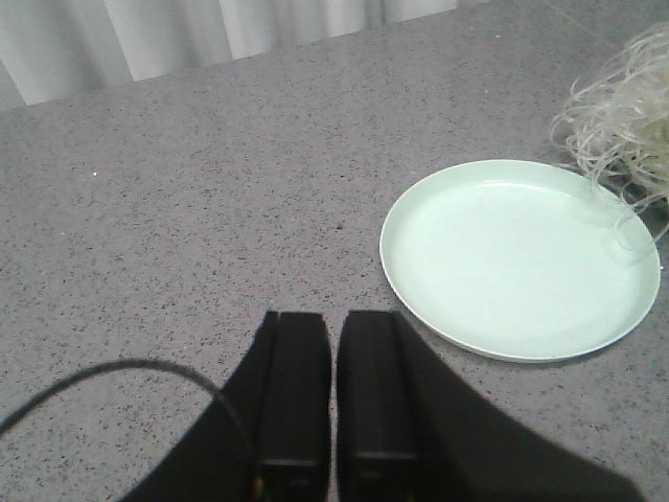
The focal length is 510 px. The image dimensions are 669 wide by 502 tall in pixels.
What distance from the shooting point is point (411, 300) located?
0.352m

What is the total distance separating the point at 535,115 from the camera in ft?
1.625

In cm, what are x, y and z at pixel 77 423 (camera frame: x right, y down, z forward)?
(-16.3, 12.3, 32.7)

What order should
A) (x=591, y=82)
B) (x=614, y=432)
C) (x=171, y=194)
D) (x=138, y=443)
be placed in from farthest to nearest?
(x=591, y=82) > (x=171, y=194) > (x=138, y=443) > (x=614, y=432)

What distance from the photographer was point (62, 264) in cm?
43.0

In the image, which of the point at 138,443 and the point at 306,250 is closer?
the point at 138,443

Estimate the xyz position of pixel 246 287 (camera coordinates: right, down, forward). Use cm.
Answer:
(-6.8, 4.5, 38.8)

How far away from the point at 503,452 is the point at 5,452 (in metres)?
0.357

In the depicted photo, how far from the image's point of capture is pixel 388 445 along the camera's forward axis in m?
0.077

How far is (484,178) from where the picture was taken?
429 millimetres

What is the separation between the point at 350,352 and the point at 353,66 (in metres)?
0.549

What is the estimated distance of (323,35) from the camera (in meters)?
0.675

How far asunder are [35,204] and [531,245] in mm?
445

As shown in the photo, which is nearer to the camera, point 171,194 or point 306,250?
point 306,250

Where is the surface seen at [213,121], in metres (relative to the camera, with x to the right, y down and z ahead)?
(-0.132, -0.115, 0.557)

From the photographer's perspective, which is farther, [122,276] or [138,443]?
[122,276]

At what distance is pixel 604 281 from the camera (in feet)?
1.152

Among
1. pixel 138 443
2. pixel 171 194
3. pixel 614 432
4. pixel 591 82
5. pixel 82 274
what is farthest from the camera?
pixel 591 82

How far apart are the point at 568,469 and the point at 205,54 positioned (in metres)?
0.696

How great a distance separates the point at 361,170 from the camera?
46.8 centimetres

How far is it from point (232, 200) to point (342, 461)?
39.7cm

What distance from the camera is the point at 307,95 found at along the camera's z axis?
572 mm

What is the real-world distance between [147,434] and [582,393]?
26.1 centimetres
